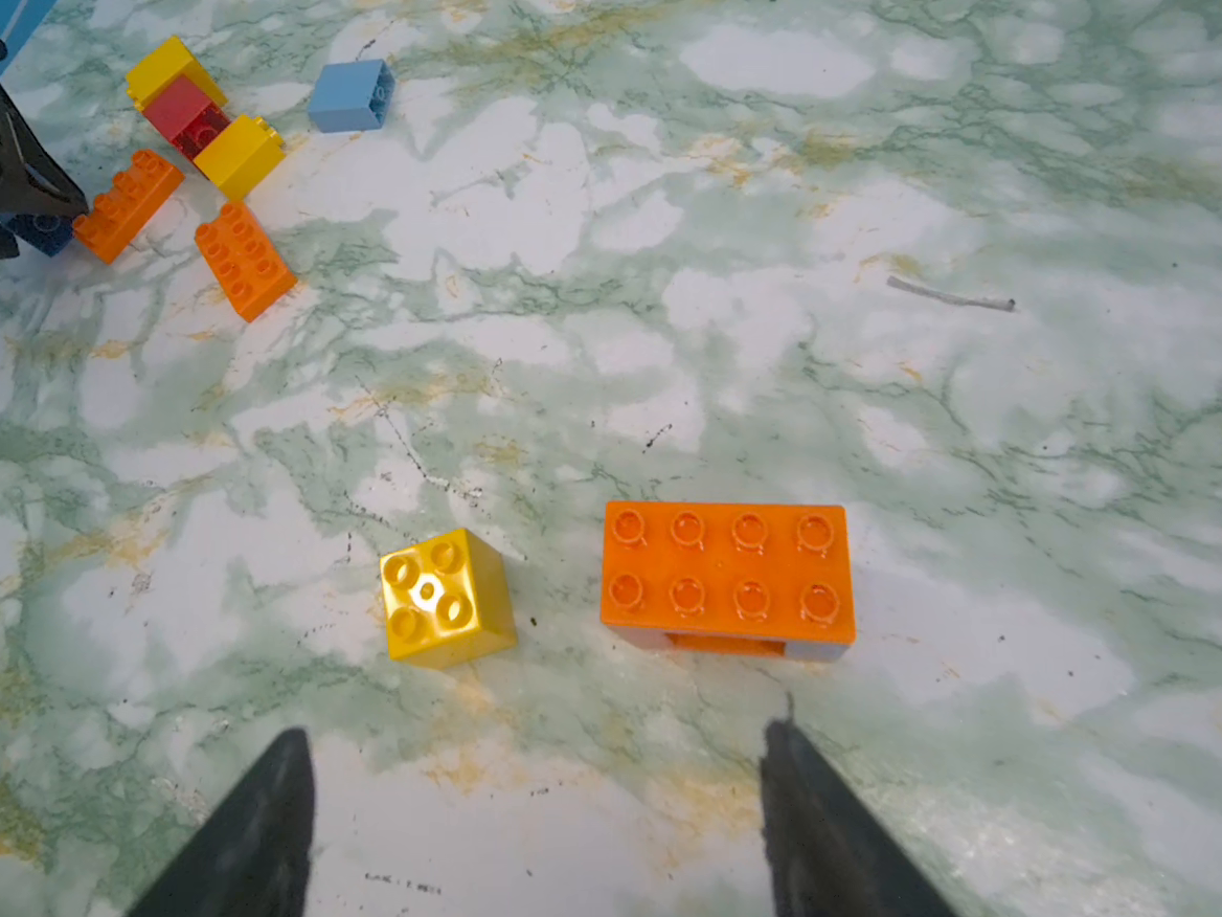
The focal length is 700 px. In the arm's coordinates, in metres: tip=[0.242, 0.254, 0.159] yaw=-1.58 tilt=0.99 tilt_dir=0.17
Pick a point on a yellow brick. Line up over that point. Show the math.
Yellow brick: pixel (447, 597)
Going straight down, the gripper lands at: (660, 781)
Error right in the picture ≈ -0.058 m
Error up in the picture ≈ 0.047 m
Picture right, in the arm's axes = (cos(yaw), sin(yaw)) = (cos(-1.58), sin(-1.58)) = (-0.009, -1.000)
Picture up, in the arm's axes = (-sin(yaw), cos(yaw)) = (1.000, -0.009)
Move = error right · picture right + error up · picture up = -0.058 · (-0.009, -1.000) + 0.047 · (1.000, -0.009) = (0.048, 0.058) m
New position = tip + move = (0.242, 0.254) + (0.048, 0.058) = (0.290, 0.312) m
Distance to move = √(0.048² + 0.058²) = 0.075 m
Lined up before the move (within 0.02 m)? 0.075 ≥ 0.02, so no
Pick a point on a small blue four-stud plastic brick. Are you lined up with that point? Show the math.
Small blue four-stud plastic brick: pixel (356, 86)
Going straight down, the gripper lands at: (660, 781)
Error right in the picture ≈ -0.130 m
Error up in the picture ≈ 0.304 m
Picture right, in the arm's axes = (cos(yaw), sin(yaw)) = (cos(-1.58), sin(-1.58)) = (-0.009, -1.000)
Picture up, in the arm's axes = (-sin(yaw), cos(yaw)) = (1.000, -0.009)
Move = error right · picture right + error up · picture up = -0.130 · (-0.009, -1.000) + 0.304 · (1.000, -0.009) = (0.305, 0.127) m
New position = tip + move = (0.242, 0.254) + (0.305, 0.127) = (0.547, 0.381) m
Distance to move = √(0.305² + 0.127²) = 0.330 m
Lined up (within 0.02 m)? 0.330 ≥ 0.02, so no
